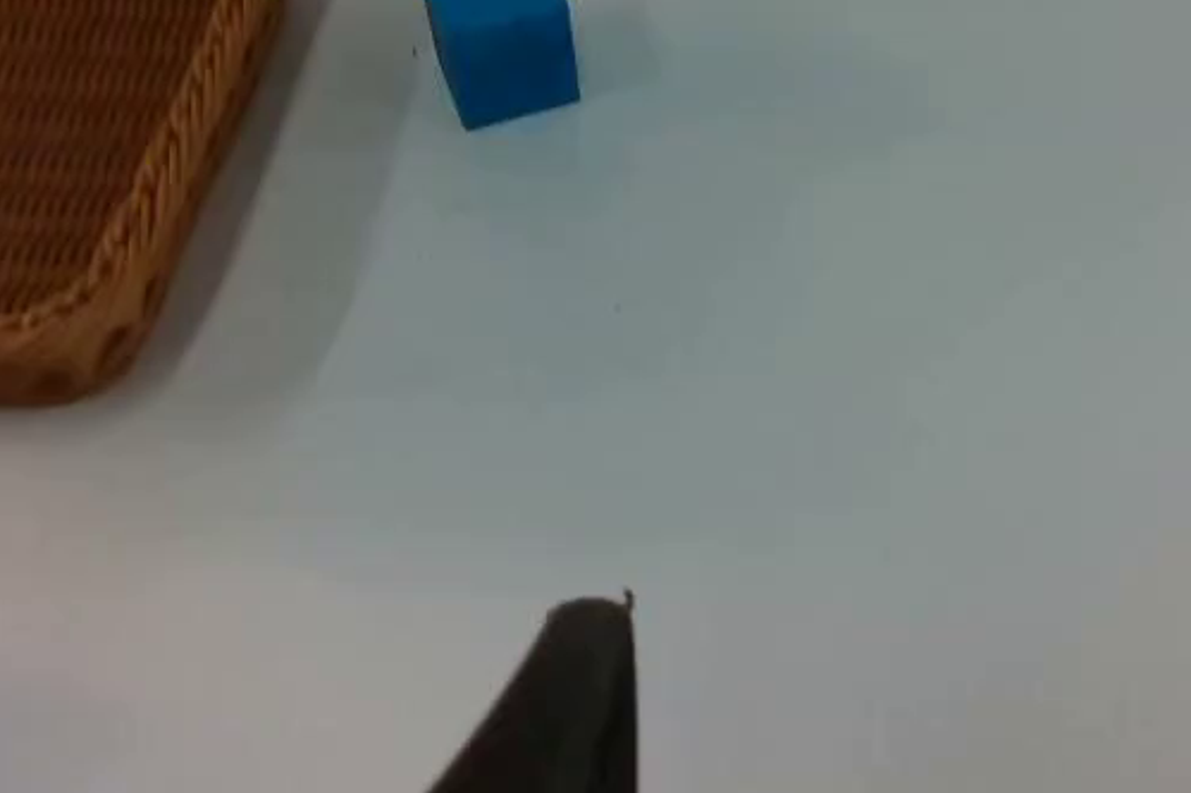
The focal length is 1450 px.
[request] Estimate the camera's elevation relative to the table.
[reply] 39.3 centimetres.
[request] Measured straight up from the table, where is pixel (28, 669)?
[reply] 0.0 centimetres.
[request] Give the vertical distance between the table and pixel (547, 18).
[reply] 4.7 centimetres.
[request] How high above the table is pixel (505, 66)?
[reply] 2.8 centimetres.
